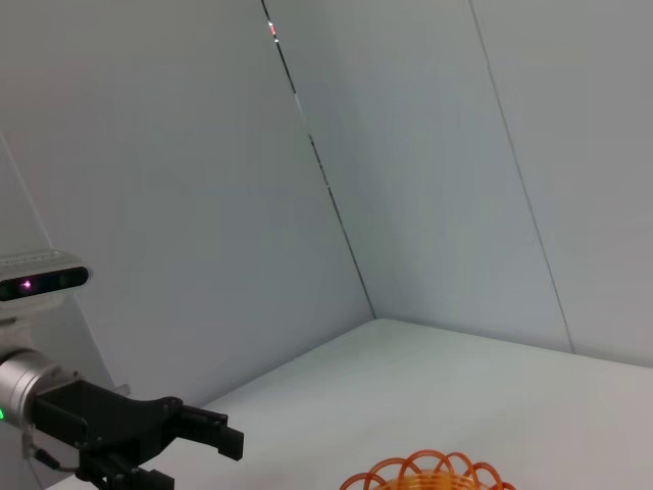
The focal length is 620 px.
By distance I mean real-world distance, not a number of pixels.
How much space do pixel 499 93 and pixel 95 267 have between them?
1.803 ft

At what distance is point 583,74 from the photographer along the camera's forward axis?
512 mm

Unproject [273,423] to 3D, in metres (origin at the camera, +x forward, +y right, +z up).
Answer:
(0.733, -0.069, -0.209)

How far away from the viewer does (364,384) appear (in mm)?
747

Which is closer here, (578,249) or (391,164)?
(578,249)

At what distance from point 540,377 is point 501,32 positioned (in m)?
0.331

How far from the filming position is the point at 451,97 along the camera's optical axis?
0.657m

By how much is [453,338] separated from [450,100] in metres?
0.305

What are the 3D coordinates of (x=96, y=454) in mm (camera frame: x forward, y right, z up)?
(391, -148, -131)

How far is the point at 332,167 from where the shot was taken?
94.2cm

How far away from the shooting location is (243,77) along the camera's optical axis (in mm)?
915

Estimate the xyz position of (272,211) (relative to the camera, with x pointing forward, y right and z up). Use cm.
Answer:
(93.0, -9.0, 5.2)

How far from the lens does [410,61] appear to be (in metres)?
0.694

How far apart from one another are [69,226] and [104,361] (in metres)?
0.184

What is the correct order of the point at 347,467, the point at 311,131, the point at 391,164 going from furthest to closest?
the point at 311,131 → the point at 391,164 → the point at 347,467

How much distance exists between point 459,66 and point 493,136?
0.079 m

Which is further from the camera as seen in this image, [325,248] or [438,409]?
[325,248]

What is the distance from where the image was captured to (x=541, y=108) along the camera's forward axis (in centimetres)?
56.0

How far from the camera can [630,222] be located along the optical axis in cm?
52.5

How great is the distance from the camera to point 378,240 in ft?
2.966

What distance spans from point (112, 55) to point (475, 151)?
506 millimetres

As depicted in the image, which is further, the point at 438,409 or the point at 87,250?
the point at 87,250

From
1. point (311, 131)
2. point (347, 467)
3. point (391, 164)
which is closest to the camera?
point (347, 467)
